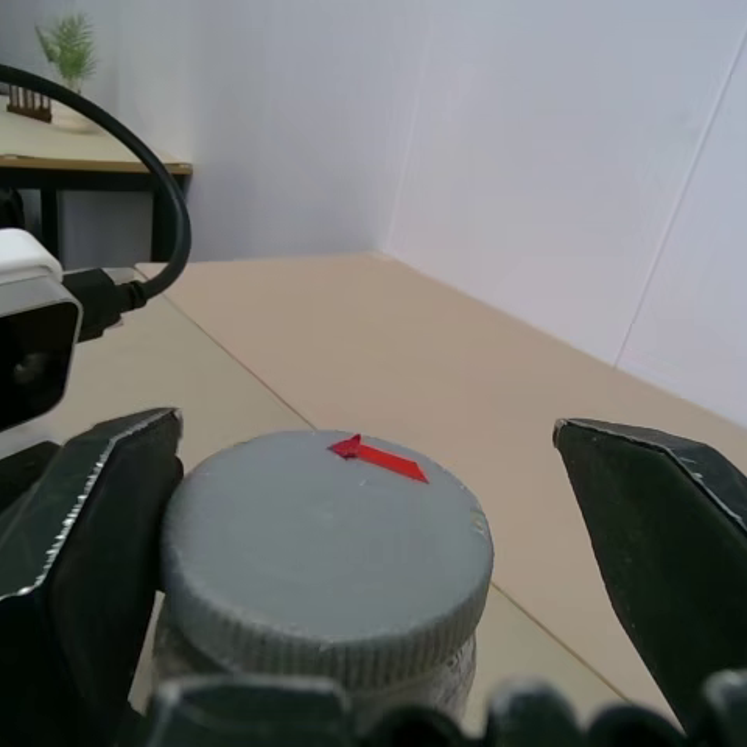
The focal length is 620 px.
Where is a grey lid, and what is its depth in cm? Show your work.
Pixel: (313, 561)
Opposite edges: (164, 533), (489, 580)
Apparent size = √((489 − 164)² + (580 − 533)²) = 328 px
Real size ≈ 4.3 cm
Depth = focal length × real size ÷ apparent size = 620 × 4.3 ÷ 328 = 8.1 cm
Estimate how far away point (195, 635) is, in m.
0.072
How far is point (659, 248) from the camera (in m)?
0.637
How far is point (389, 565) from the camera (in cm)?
7.6
